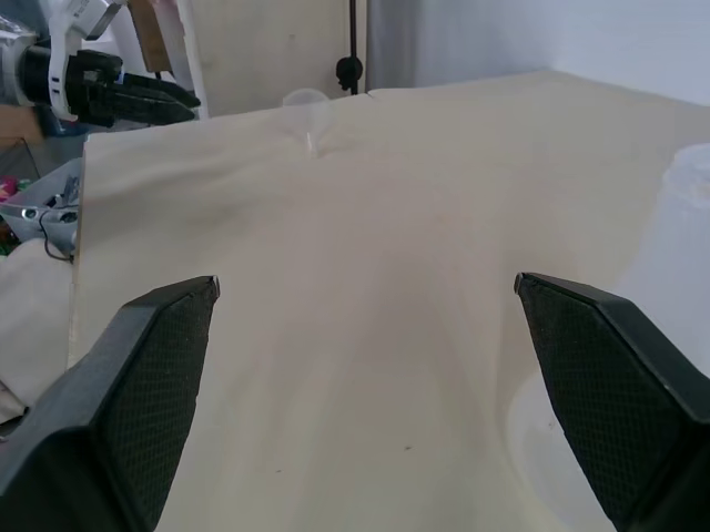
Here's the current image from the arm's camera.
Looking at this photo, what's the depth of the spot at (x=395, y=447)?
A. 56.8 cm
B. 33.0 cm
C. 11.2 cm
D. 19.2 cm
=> D.
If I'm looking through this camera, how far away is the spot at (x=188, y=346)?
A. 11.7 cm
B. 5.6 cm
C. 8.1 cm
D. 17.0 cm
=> C.
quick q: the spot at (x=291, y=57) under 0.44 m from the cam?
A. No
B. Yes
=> A.
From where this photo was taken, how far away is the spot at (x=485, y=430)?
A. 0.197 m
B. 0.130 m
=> A.
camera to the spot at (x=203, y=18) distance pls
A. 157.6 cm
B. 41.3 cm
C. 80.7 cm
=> C.
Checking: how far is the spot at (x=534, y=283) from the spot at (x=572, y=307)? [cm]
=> 1.8 cm.
